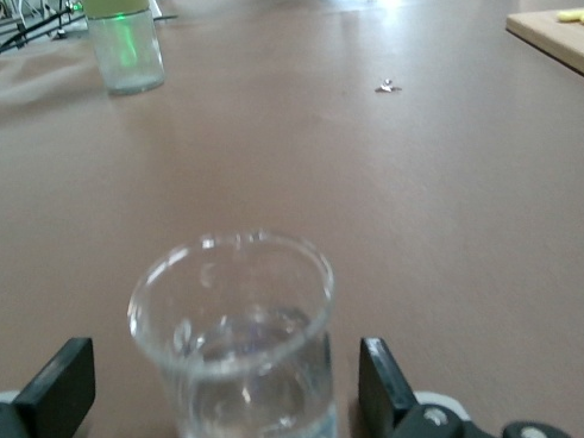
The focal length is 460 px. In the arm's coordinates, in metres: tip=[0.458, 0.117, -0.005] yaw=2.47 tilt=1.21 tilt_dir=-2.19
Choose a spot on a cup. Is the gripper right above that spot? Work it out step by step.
Cup: pixel (228, 314)
Going straight down, the gripper lands at: (233, 359)
Gap right in the image: about -0.003 m
Gap up in the image: about 0.025 m
Image right, in the arm's axes = (cos(yaw), sin(yaw)) = (cos(2.47), sin(2.47)) = (-0.783, 0.622)
Image up, in the arm's axes = (-sin(yaw), cos(yaw)) = (-0.622, -0.783)
Move = gap right * image right + gap up * image up = -0.003 * (-0.783, 0.622) + 0.025 * (-0.622, -0.783) = (-0.013, -0.021) m
Target = tip + move = (0.458, 0.117) + (-0.013, -0.021) = (0.445, 0.096) m
Distance to move = sqrt((-0.013)^2 + (-0.021)^2) = 0.025 m
Lined up (within 0.02 m)? 0.025 >= 0.02, so no
